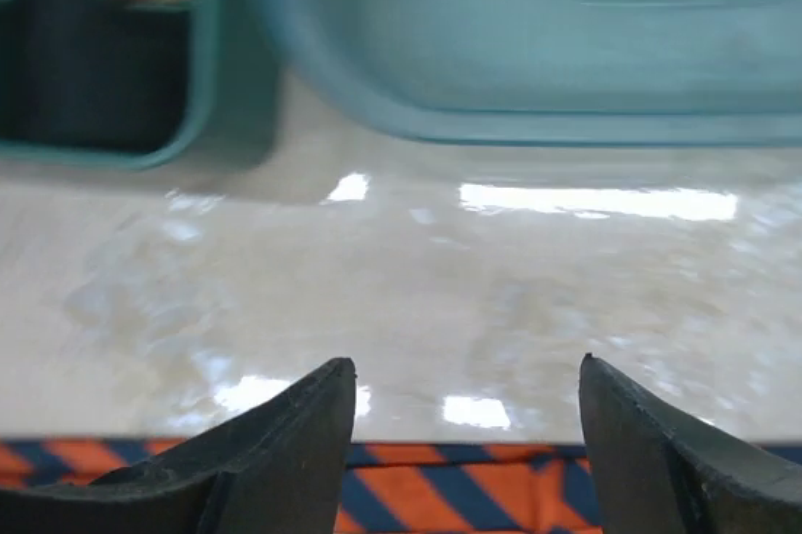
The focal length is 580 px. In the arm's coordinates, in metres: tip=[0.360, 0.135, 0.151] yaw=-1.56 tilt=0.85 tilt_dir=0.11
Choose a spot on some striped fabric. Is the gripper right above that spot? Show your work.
Striped fabric: at (495, 496)
Where the gripper would land: (498, 328)
Error right in the picture ~ -0.001 m
Error up in the picture ~ -0.083 m
Picture right, in the arm's axes = (cos(yaw), sin(yaw)) = (cos(-1.56), sin(-1.56)) = (0.011, -1.000)
Picture up, in the arm's axes = (-sin(yaw), cos(yaw)) = (1.000, 0.011)
Move = error right * picture right + error up * picture up = -0.001 * (0.011, -1.000) + (-0.083) * (1.000, 0.011) = (-0.083, 0.000) m
Target = tip + move = (0.360, 0.135) + (-0.083, 0.000) = (0.277, 0.135) m
Distance to move = sqrt((-0.083)**2 + 0.000**2) = 0.083 m
Lined up (within 0.02 m)? 0.083 >= 0.02, so no
